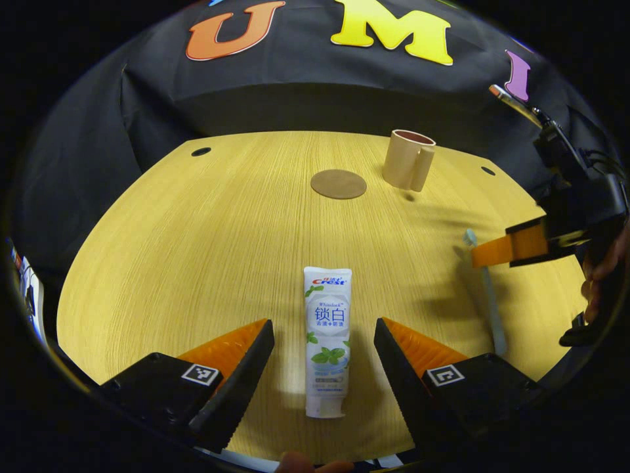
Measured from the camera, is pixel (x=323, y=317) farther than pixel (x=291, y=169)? no
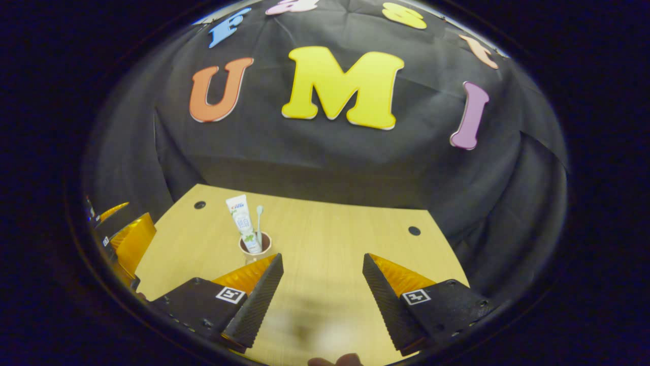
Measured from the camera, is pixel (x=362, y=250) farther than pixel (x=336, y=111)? yes
